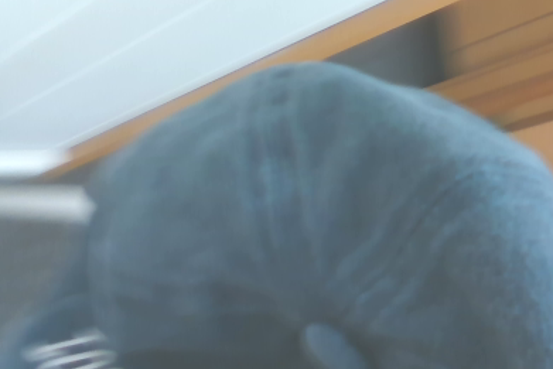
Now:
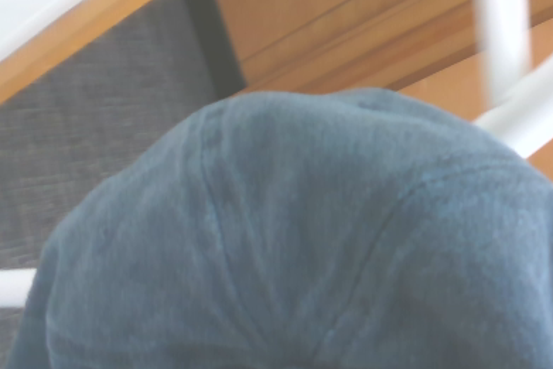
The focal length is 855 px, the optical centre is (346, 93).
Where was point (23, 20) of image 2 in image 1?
out of view
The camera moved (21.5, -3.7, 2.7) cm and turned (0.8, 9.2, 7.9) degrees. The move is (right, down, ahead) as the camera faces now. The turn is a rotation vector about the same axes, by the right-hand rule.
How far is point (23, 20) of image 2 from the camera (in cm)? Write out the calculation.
Match in image 1: out of view, so can't triangulate
Estimated depth ≈ 80.4 cm
